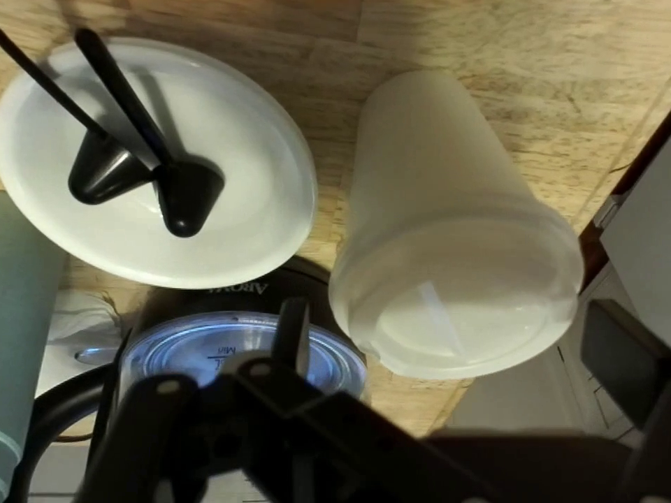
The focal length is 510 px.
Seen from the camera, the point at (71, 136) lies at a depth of 0.239 m.
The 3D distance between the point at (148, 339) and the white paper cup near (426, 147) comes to 0.202 m.
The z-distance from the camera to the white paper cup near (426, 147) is 0.178 m.
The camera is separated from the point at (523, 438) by 0.093 m.
